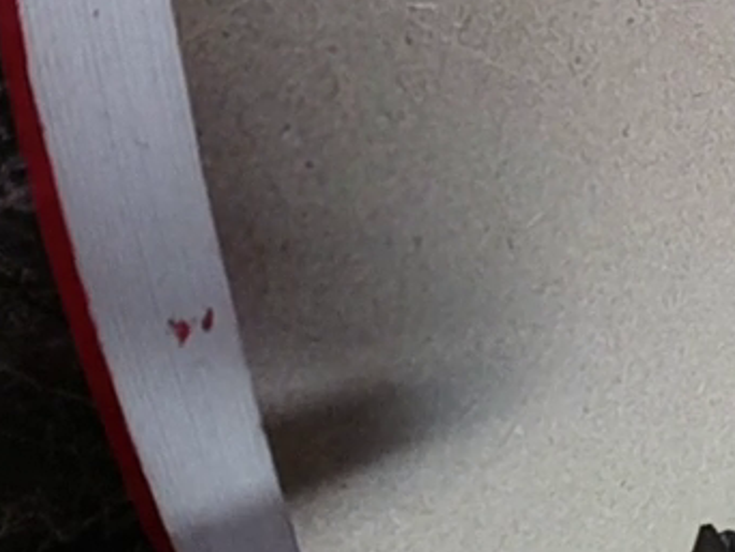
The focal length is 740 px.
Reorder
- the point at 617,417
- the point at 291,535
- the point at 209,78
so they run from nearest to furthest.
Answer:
the point at 209,78 < the point at 291,535 < the point at 617,417

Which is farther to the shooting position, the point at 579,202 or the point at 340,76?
the point at 579,202

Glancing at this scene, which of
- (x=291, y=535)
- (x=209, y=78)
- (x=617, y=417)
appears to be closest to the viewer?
(x=209, y=78)

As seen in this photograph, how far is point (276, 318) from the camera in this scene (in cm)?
9.4

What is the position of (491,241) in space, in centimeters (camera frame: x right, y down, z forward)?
(1.9, -0.5, 11.1)

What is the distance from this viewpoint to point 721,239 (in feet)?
0.497

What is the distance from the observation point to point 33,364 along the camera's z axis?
8.7cm

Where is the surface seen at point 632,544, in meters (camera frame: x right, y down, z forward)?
(0.061, 0.065, 0.160)

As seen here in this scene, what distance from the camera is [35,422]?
0.089m

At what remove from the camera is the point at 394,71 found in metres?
0.095

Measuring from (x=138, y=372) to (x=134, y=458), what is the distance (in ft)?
0.042

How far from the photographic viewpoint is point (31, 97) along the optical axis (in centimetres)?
7.6

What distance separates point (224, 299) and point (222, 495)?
2.7 cm

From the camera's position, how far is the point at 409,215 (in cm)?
10.2

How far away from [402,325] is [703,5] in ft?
0.297

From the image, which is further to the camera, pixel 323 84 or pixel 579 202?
pixel 579 202

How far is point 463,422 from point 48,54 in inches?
3.23

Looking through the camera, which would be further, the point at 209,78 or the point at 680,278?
the point at 680,278

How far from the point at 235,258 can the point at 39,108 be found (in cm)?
3.0

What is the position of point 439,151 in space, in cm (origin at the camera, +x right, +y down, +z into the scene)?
(1.0, -1.7, 10.2)

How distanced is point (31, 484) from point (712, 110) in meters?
0.141

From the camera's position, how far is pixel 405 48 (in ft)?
0.313

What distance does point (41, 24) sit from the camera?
70 mm
